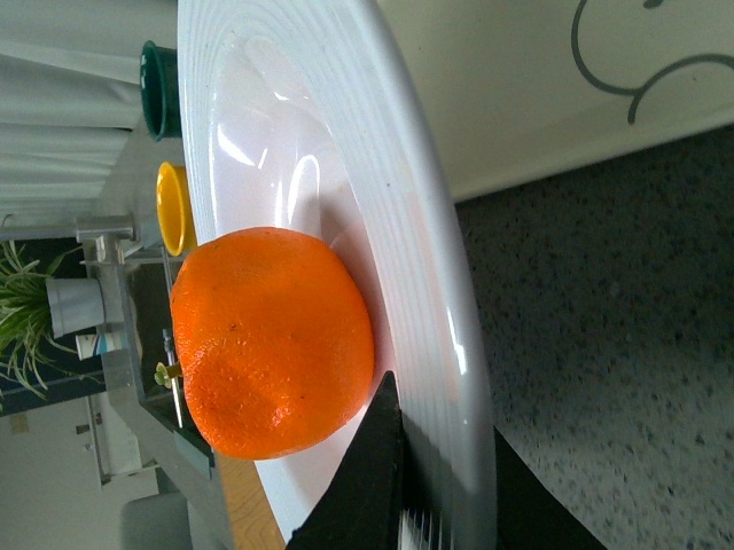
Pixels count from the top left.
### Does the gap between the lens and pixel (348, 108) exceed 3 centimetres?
yes

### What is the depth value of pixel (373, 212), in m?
around 0.072 metres

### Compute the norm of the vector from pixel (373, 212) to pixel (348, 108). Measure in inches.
around 0.6 inches

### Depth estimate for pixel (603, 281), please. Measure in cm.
around 15.5 centimetres

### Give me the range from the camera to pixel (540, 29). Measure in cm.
around 15.7 centimetres

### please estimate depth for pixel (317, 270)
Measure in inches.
around 5.5 inches

